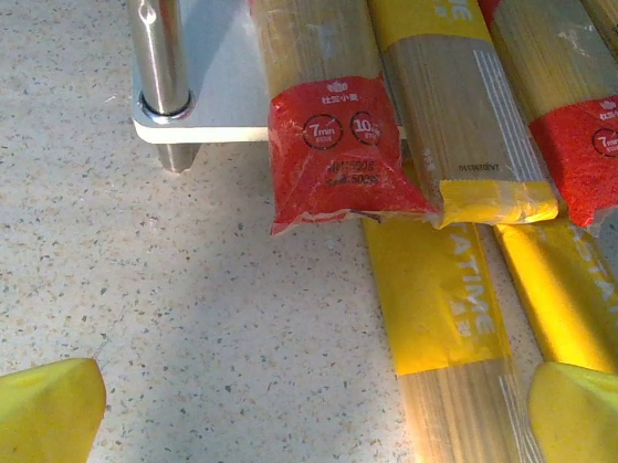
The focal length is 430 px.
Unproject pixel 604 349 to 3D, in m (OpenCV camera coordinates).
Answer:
(0.193, 0.077, 0.279)

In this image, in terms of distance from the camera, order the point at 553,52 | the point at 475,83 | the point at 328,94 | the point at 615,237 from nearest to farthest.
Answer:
1. the point at 328,94
2. the point at 475,83
3. the point at 553,52
4. the point at 615,237

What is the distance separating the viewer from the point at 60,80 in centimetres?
30.9

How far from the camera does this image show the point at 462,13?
290mm

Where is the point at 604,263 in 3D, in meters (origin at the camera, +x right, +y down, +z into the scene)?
(0.213, 0.023, 0.308)

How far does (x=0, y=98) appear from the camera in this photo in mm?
294

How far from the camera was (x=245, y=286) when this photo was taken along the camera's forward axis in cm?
28.3

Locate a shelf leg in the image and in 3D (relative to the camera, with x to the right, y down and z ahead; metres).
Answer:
[159, 40], at (-0.069, -0.088, 0.195)

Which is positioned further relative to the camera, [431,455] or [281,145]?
[431,455]

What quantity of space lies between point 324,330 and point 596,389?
215mm

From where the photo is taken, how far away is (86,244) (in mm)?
271

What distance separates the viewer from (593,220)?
26.8 cm

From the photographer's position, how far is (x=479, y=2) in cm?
32.5

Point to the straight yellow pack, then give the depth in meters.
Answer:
(441,327), 0.268 meters

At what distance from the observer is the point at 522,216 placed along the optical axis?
9.83 inches

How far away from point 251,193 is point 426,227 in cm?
12.4

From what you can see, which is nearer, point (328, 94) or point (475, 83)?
point (328, 94)

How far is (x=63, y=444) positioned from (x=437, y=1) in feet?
1.036

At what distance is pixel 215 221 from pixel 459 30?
208 mm
